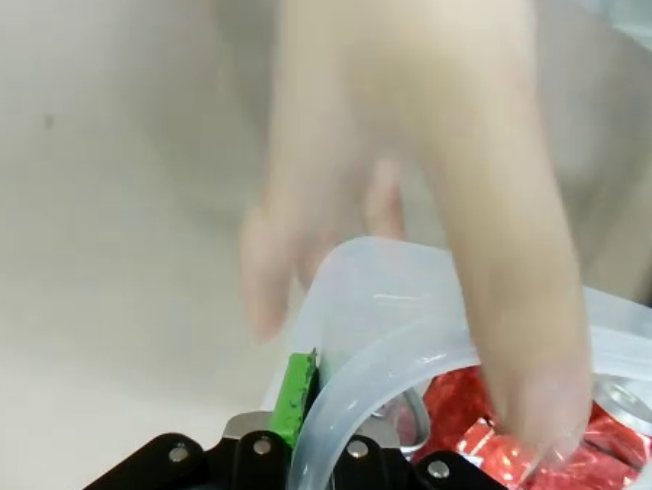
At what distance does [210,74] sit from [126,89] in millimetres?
50

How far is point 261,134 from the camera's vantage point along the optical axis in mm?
311

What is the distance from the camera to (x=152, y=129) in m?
0.291

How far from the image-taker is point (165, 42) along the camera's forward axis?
0.275 metres

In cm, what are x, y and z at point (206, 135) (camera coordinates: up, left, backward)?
(6.5, 7.0, -30.2)

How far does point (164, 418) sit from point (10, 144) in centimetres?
22.8

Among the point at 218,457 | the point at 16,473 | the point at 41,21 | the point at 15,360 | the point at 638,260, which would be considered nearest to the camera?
the point at 218,457

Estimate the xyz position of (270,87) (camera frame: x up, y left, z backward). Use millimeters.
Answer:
(94, 32, -302)

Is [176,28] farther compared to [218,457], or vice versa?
[176,28]

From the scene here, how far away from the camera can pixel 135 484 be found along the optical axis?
92 mm

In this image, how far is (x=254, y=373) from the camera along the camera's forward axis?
1.228 feet

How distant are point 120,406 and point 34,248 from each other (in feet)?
0.449

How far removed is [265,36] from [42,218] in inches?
6.88

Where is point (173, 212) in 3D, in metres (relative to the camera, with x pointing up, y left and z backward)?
(0.020, 0.094, -0.314)

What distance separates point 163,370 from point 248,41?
230 millimetres

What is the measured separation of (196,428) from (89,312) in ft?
0.420

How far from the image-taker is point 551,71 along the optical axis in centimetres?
34.4

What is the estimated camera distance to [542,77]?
1.126 ft

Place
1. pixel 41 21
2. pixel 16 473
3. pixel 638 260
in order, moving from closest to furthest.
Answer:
pixel 41 21 < pixel 16 473 < pixel 638 260

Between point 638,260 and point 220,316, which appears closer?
point 220,316

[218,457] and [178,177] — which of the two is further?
[178,177]

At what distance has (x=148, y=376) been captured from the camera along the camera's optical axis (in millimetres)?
353

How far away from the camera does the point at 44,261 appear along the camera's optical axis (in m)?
0.302
